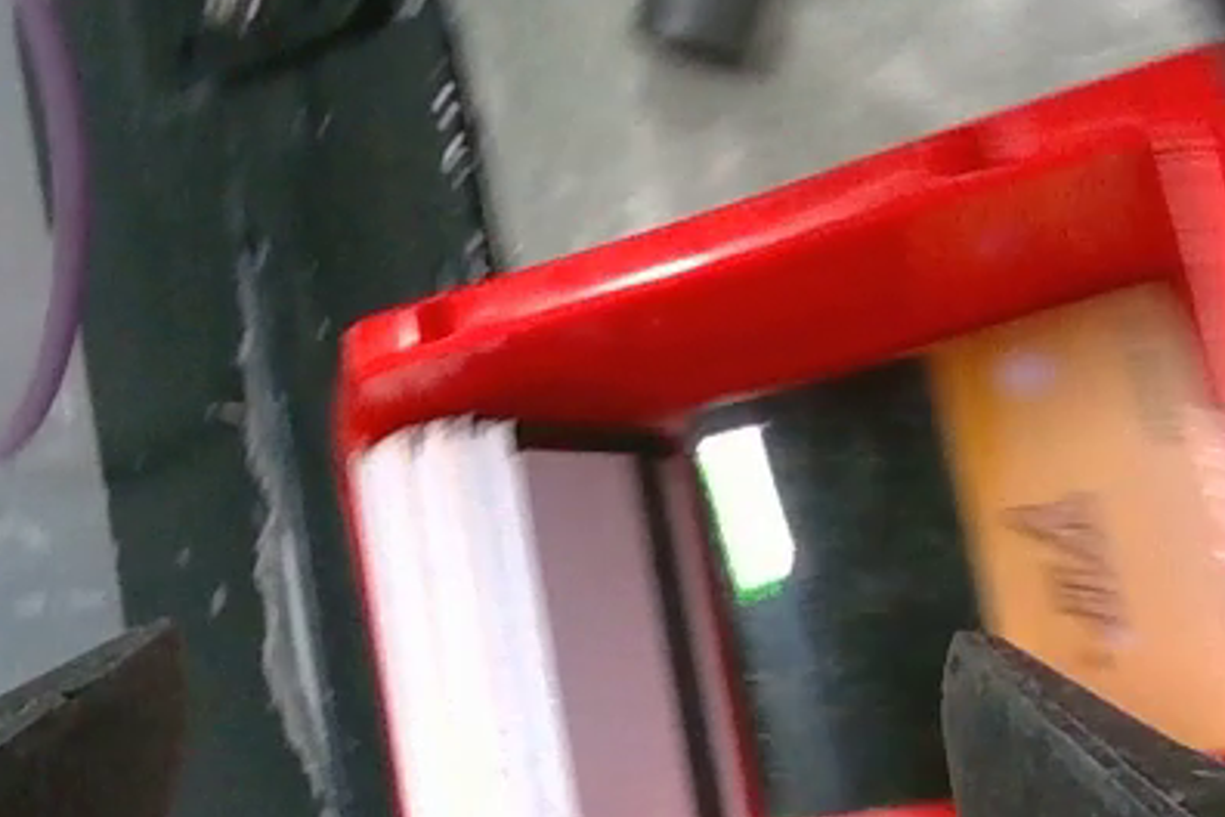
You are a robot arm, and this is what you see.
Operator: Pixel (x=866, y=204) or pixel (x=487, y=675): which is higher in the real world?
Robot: pixel (x=866, y=204)
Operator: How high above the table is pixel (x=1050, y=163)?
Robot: ~3.1 inches
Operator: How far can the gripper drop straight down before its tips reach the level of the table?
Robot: ~5.2 inches
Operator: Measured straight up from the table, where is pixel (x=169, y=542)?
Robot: ~0.0 inches
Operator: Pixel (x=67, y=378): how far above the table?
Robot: ~0.0 inches
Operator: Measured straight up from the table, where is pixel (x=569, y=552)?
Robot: ~1.8 inches
